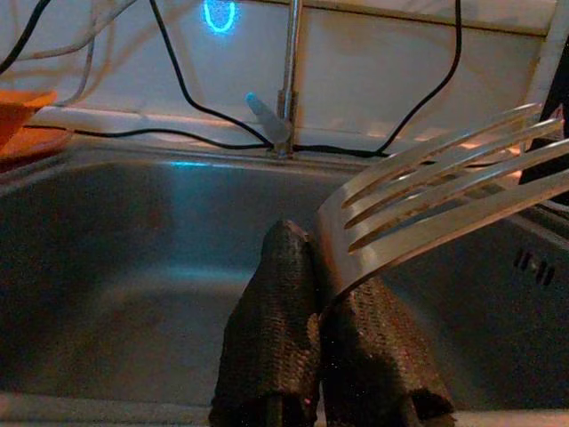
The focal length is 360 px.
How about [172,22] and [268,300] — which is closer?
[268,300]

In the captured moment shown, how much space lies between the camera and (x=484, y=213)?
64mm

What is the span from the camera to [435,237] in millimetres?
65

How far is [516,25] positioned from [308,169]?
339 millimetres

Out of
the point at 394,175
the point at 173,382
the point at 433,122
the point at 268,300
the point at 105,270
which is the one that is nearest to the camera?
the point at 268,300

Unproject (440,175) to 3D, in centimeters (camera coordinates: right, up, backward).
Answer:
(4.1, 0.8, -9.2)

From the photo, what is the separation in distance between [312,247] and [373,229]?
1.8cm

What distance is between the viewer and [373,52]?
19.22 inches

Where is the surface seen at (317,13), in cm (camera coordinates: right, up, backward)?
(4.6, 25.5, -46.3)

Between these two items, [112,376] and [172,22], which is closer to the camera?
[112,376]

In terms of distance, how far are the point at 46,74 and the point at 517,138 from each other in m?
0.558

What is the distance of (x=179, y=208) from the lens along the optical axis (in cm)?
44.1

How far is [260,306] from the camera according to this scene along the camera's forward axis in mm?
65

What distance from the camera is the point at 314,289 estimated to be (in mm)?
73

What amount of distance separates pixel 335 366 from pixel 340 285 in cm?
1.5

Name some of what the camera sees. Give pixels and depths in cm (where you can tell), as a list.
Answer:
- metal fork (444, 178)
- tap (290, 80): 44.7 cm

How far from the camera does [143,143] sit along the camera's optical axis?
1.579 feet

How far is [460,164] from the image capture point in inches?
3.47
